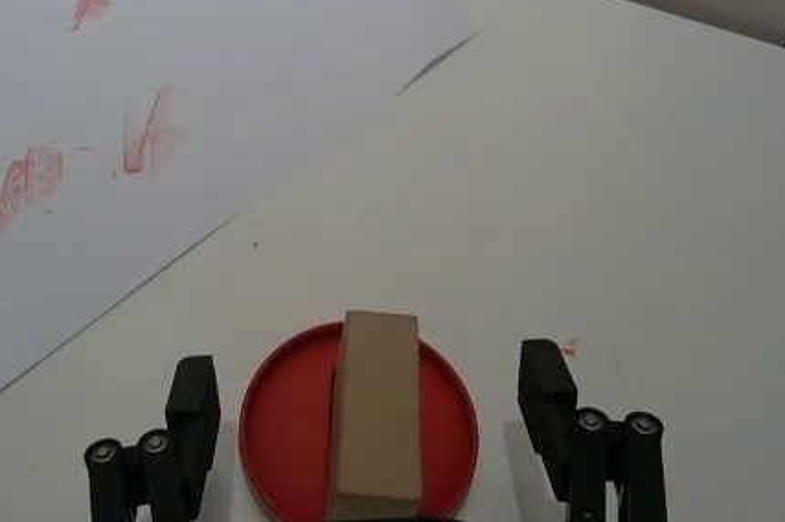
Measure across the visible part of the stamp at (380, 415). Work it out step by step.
Real size ≈ 1.9 cm
Opposite edges: (335, 415), (418, 415)
Size in pixels = 418 - 335 = 83 px
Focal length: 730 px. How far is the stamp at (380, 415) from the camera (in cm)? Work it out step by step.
Distance from the camera = focal length * real size / size in pixels = 730 * 1.9 / 83 = 16.7 cm
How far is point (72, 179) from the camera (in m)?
0.257
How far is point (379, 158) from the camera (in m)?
0.280
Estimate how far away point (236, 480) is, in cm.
18.8
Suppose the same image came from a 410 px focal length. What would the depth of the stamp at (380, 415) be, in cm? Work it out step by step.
Distance from the camera = focal length * real size / size in pixels = 410 * 1.9 / 83 = 9.4 cm
